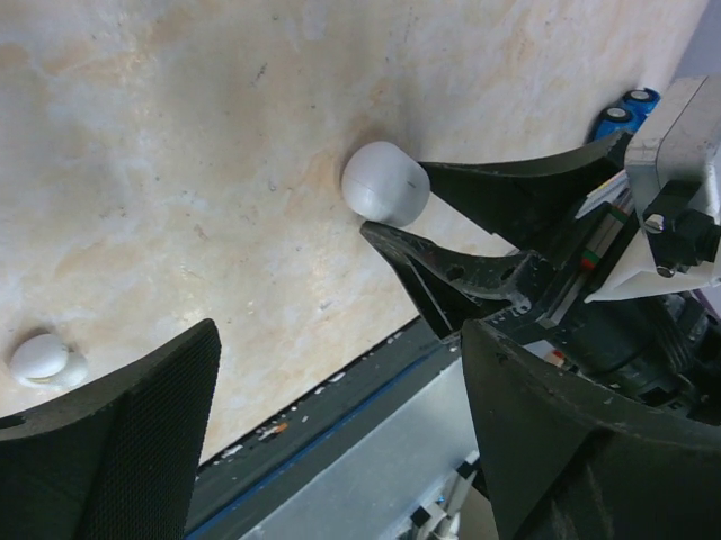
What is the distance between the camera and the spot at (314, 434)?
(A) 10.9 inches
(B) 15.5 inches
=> (B)
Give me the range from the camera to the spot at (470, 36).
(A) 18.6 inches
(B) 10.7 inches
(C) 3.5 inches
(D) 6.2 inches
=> (B)
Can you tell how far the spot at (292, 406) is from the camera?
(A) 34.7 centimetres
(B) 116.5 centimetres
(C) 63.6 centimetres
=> (A)
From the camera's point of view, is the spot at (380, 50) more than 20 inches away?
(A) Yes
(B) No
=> (B)
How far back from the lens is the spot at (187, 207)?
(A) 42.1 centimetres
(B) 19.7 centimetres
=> (B)
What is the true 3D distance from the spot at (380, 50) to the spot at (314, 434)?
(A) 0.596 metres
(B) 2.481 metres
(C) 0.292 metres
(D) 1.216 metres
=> (C)
